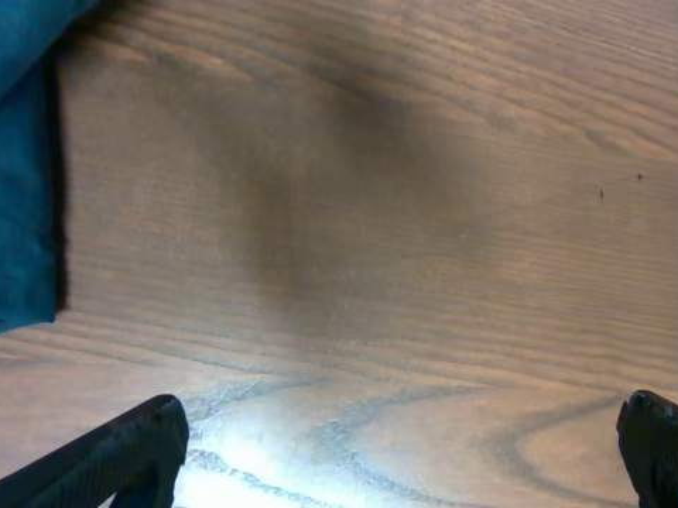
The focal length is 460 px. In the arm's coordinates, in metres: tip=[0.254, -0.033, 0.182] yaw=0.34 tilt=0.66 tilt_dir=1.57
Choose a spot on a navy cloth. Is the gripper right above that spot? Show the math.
Navy cloth: at (3, 30)
Where the gripper would land: (323, 357)
Error right in the picture ≈ -0.148 m
Error up in the picture ≈ 0.142 m
Picture right, in the arm's axes = (cos(yaw), sin(yaw)) = (cos(0.34), sin(0.34)) = (0.943, 0.333)
Picture up, in the arm's axes = (-sin(yaw), cos(yaw)) = (-0.333, 0.943)
Move = error right × picture right + error up × picture up = -0.148 × (0.943, 0.333) + 0.142 × (-0.333, 0.943) = (-0.187, 0.085) m
New position = tip + move = (0.254, -0.033) + (-0.187, 0.085) = (0.067, 0.052) m
Length of the move = √((-0.187)² + 0.085²) = 0.205 m
Lined up (within 0.02 m)? 0.205 ≥ 0.02, so no
